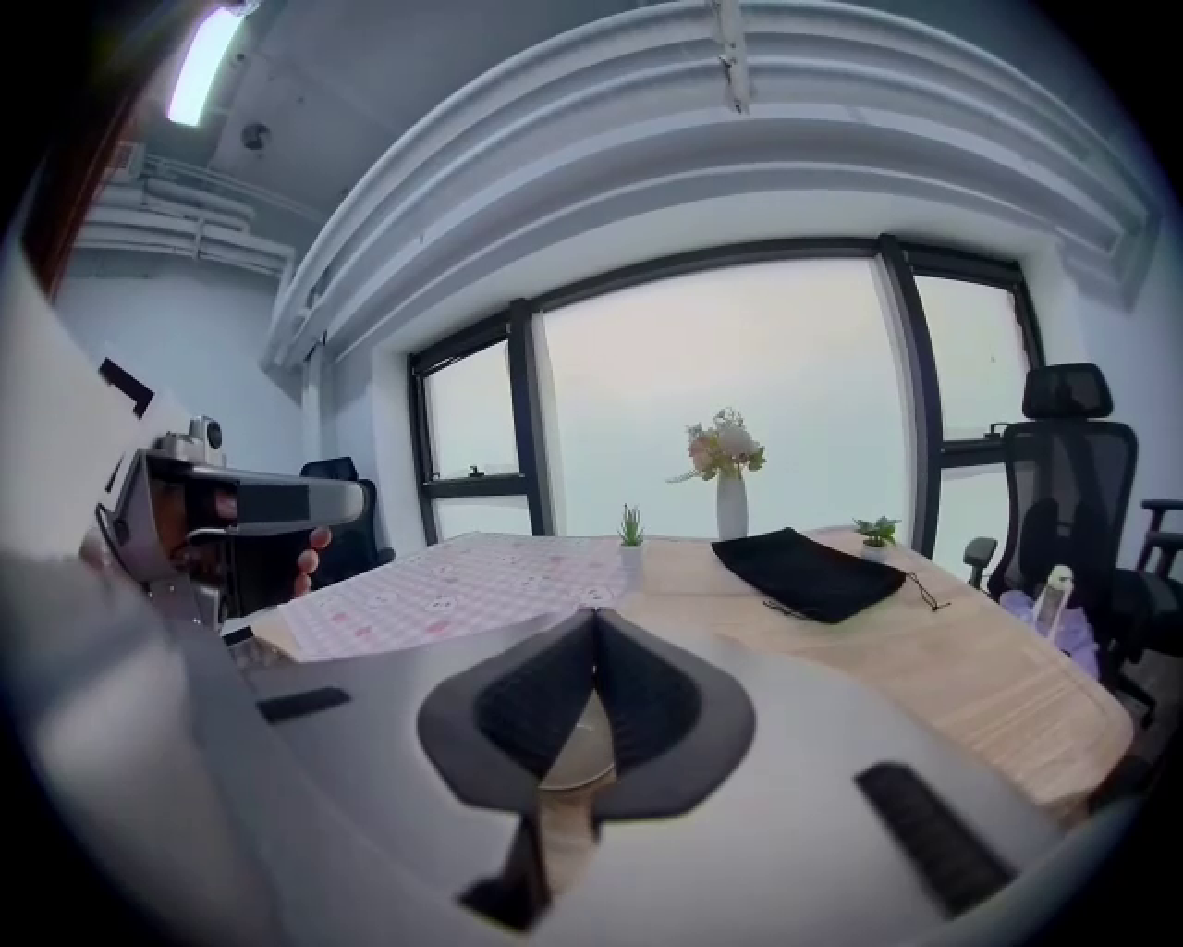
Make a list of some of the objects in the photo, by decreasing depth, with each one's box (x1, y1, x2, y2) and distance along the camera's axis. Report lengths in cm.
small green potted plant: [617, 505, 645, 584], 62.8 cm
white flower vase: [619, 546, 643, 590], 61.7 cm
white flower vase: [717, 474, 749, 540], 61.1 cm
pink checkered tablecloth: [281, 533, 627, 660], 59.3 cm
black cloth bag: [712, 529, 906, 623], 39.6 cm

